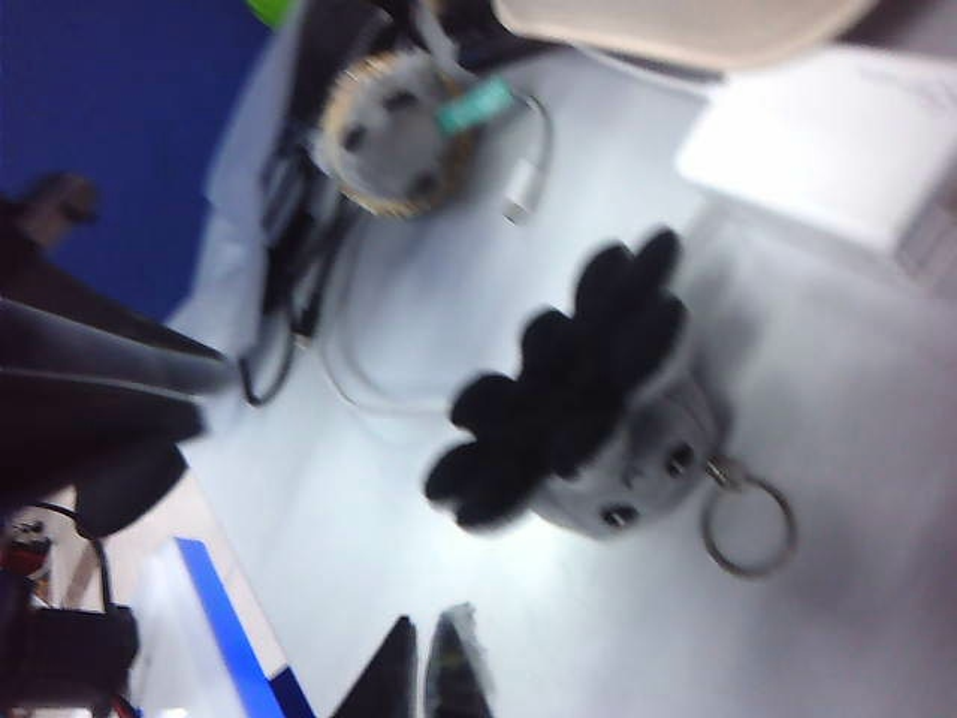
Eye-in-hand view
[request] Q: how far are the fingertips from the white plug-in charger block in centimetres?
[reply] around 13.9 centimeters
